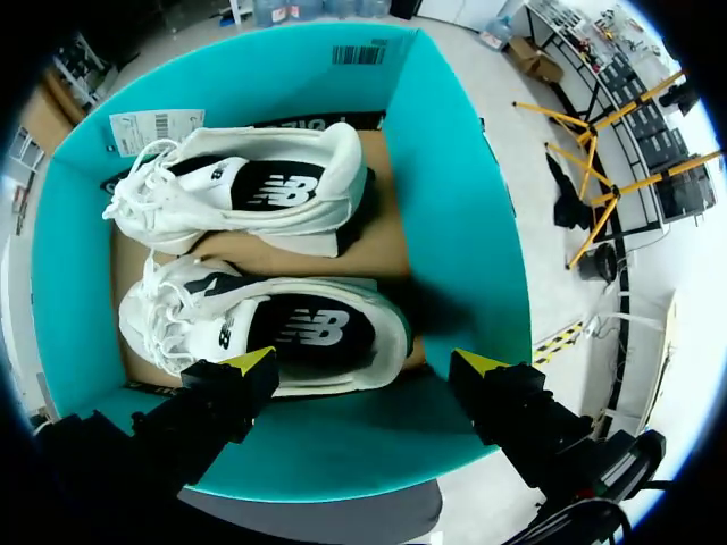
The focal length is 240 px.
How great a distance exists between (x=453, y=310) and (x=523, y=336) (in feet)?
0.232

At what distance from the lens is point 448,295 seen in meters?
0.173

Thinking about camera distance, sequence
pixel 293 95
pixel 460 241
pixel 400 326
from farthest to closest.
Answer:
pixel 293 95
pixel 460 241
pixel 400 326

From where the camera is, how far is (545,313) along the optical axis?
1.143 metres

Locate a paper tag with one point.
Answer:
[153, 125]

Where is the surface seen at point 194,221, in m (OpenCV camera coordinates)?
(-0.123, -0.033, 0.140)

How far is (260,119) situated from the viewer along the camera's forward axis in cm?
19.1

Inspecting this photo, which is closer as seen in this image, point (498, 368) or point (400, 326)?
point (498, 368)

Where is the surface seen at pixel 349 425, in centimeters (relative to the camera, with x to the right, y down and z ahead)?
(-1.2, 11.4, 14.7)

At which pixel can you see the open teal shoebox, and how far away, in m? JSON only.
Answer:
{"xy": [454, 193], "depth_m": 0.141}

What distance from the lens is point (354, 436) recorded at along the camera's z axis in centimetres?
13.2

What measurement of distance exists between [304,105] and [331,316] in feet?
0.644

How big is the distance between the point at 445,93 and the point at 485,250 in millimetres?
102

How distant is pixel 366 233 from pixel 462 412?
7.19 inches

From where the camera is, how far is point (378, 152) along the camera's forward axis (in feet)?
0.811

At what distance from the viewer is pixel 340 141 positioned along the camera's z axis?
126 millimetres

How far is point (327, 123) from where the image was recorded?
8.87 inches

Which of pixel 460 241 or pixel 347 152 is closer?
pixel 347 152

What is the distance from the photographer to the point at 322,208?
0.483ft
